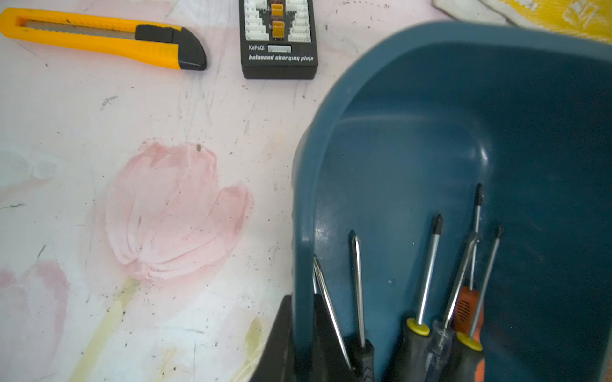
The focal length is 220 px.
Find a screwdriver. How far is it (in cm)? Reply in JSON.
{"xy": [415, 335], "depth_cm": 15.3}
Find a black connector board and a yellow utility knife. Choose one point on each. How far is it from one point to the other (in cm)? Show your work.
Black connector board: pixel (277, 23), depth ~ 19.0 cm
Yellow utility knife: pixel (164, 45), depth ~ 17.8 cm
Offset across the image ~ 9.6 cm
Depth offset = 19.0 - 17.8 = 1.2 cm
Total distance = sqrt(offset across the image**2 + depth offset**2) = sqrt(9.6**2 + 1.2**2) = 9.7 cm
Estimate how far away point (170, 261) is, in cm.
16.9
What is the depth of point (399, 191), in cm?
14.9
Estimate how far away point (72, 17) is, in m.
0.18
